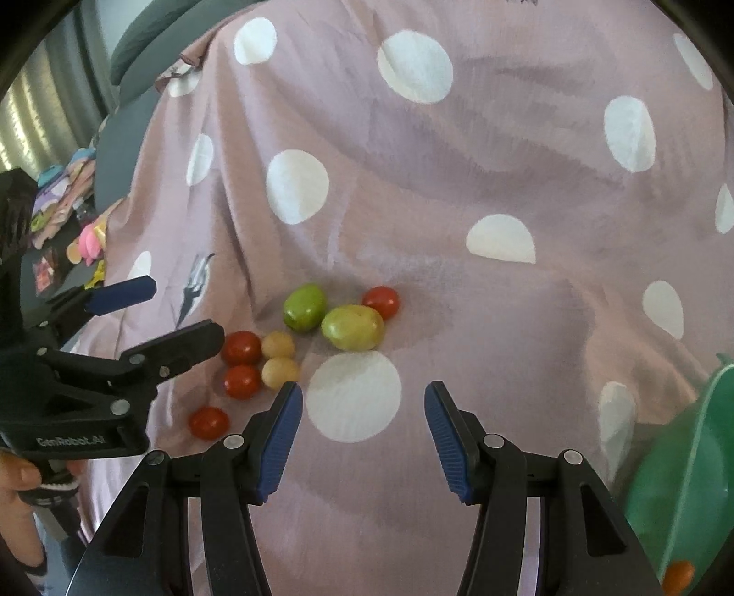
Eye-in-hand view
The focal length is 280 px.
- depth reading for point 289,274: 25 centimeters.
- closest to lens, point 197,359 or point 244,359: Point 197,359.
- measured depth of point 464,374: 18 centimeters.
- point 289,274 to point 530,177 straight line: 23 centimeters.
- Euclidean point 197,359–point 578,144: 30 centimeters.
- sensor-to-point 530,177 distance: 19 centimeters.
